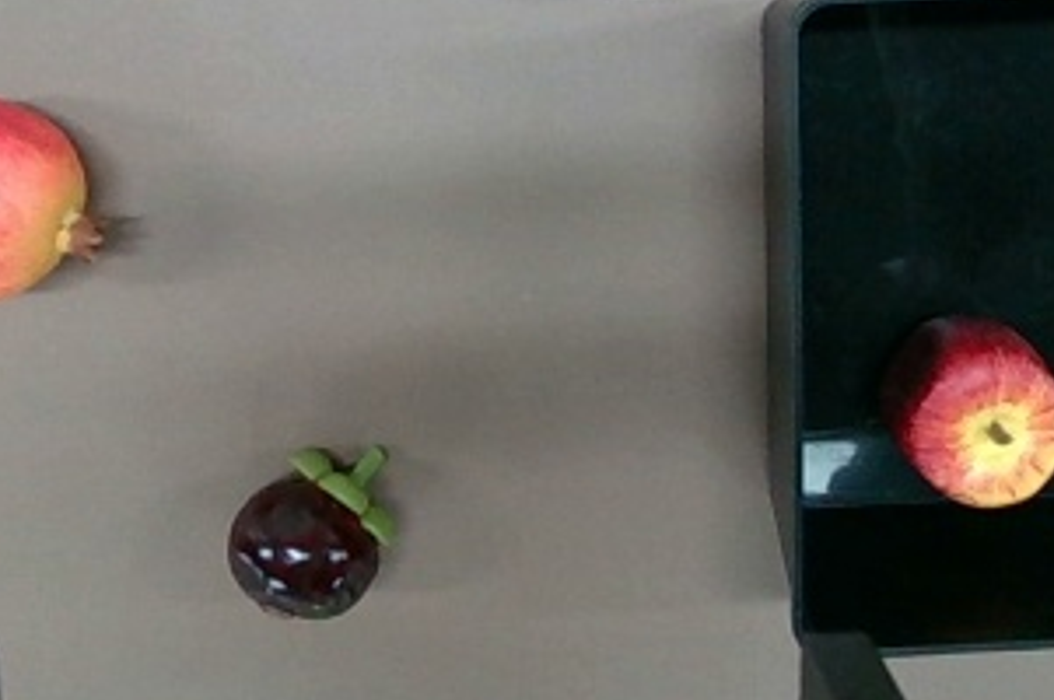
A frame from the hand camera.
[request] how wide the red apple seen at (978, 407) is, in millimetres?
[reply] ~73 millimetres.
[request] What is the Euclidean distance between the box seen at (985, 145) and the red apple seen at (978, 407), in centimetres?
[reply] ~10.9 centimetres.
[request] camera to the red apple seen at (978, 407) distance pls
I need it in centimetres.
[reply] ~50.6 centimetres.
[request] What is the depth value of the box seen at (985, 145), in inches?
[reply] ~21.6 inches.
